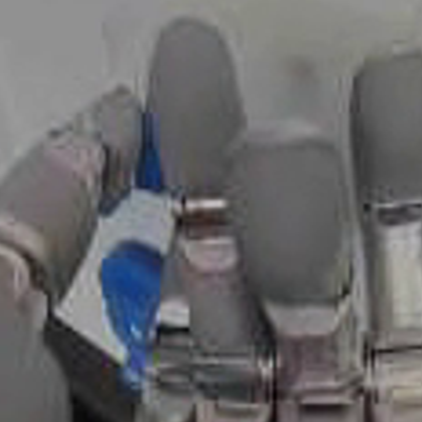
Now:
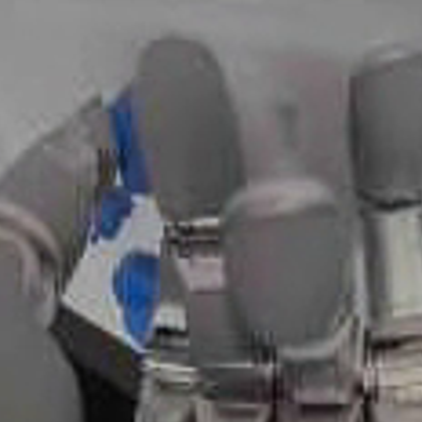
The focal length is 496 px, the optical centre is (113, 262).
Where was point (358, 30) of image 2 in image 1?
out of view
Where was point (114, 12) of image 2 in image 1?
out of view
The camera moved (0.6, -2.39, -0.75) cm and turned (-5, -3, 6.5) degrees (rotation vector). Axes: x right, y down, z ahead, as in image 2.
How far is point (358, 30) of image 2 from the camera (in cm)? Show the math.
Same point in image 1: out of view, so can't triangulate
Estimated depth ≈ 9.8 cm
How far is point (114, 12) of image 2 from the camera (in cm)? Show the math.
Same point in image 1: out of view, so can't triangulate
Estimated depth ≈ 13.3 cm
